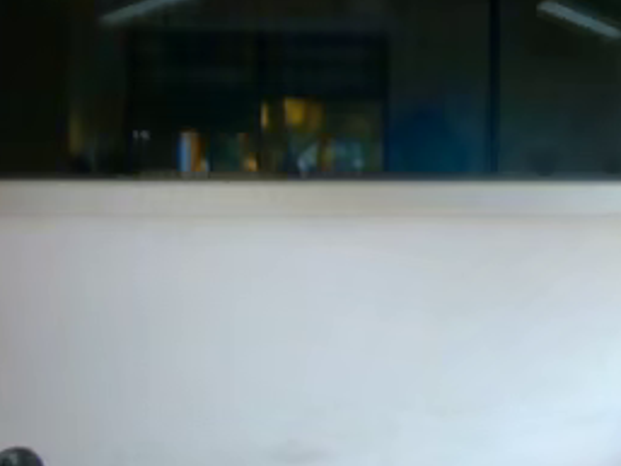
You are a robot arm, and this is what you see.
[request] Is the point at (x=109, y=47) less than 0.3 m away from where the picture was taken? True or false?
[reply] False.
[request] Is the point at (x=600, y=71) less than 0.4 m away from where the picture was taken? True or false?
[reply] False.
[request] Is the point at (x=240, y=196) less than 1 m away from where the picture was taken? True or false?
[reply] True.
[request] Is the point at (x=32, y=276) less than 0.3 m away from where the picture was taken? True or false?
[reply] False.
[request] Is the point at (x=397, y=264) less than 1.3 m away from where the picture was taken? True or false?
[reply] True.
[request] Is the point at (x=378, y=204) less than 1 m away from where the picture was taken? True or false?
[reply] True.
